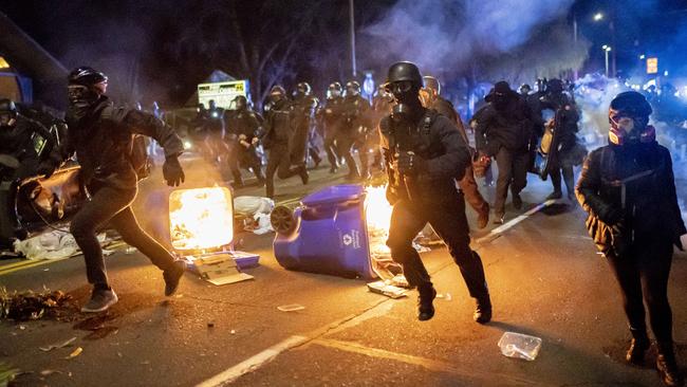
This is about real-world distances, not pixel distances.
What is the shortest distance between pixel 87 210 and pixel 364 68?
2952 centimetres

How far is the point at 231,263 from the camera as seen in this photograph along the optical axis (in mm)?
6324

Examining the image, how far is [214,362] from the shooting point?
13.6 feet

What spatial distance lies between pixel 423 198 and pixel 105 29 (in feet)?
89.8

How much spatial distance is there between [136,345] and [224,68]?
30695 millimetres

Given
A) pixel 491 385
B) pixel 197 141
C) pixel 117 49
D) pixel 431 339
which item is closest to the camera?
pixel 491 385

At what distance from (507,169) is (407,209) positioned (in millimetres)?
4502

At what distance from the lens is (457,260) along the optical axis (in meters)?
4.55

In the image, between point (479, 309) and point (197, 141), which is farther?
point (197, 141)

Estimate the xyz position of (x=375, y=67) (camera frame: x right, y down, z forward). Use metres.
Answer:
(1.61, -6.32, 33.38)

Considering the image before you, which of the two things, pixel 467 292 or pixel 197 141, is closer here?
pixel 467 292

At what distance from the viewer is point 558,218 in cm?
870

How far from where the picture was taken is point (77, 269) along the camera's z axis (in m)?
6.99

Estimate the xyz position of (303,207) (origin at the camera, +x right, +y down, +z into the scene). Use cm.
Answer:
(-36, 13, 609)

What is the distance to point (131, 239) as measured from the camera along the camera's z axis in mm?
5430

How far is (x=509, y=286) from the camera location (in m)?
5.62

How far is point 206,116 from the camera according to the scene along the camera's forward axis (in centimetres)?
1562

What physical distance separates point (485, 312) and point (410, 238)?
0.74m

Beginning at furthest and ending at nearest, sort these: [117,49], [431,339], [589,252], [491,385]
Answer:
[117,49] → [589,252] → [431,339] → [491,385]

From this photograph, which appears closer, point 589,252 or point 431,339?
point 431,339

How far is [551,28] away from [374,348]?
78.7 ft

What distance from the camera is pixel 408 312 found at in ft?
16.1

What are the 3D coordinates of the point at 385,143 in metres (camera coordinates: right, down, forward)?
(0.29, -0.35, 4.61)
